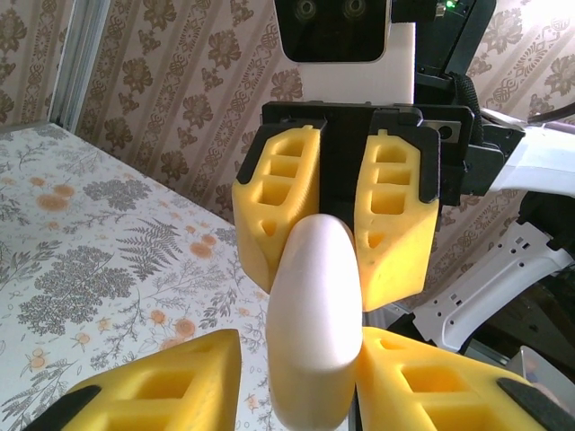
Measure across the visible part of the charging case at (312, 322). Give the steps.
True size ~ 2.1 cm
Edge pixels: (266, 322), (361, 322)
Apparent size = 361 - 266 = 95 px
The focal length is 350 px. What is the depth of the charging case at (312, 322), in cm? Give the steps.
Depth = focal length * true size / apparent size = 350 * 2.1 / 95 = 7.7 cm
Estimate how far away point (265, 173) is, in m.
0.124
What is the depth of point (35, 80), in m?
0.658
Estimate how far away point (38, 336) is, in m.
0.366
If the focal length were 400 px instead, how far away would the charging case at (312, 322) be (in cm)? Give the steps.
Depth = focal length * true size / apparent size = 400 * 2.1 / 95 = 8.8 cm
